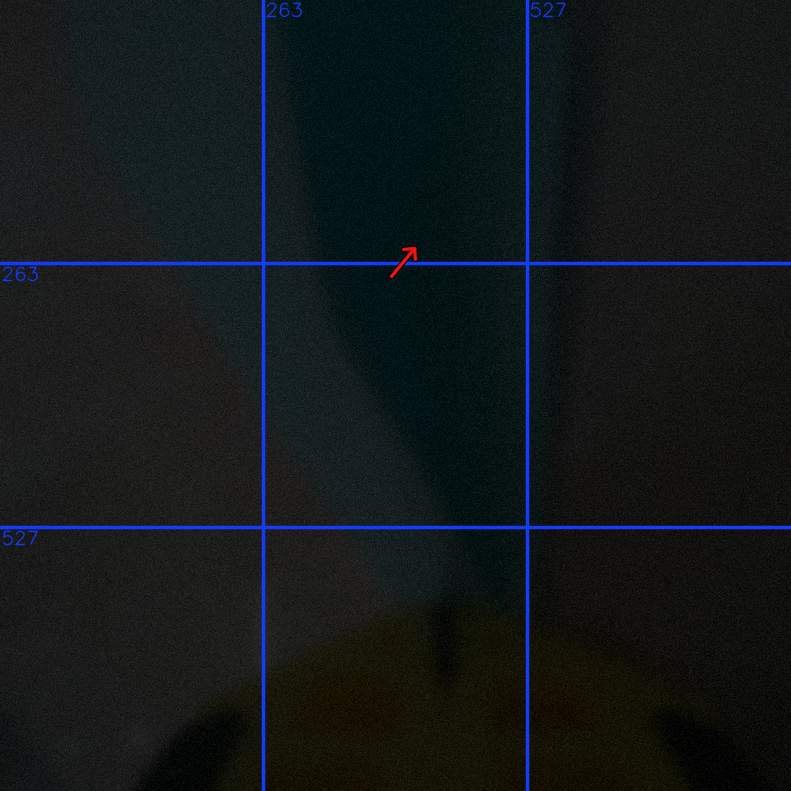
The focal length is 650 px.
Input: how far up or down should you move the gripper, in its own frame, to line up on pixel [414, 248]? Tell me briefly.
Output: Moving 0.054 m up aligns it.
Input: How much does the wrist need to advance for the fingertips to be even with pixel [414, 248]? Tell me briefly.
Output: About 0.011 m.
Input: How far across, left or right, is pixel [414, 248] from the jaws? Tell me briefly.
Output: I'd say 0.005 m to the left.
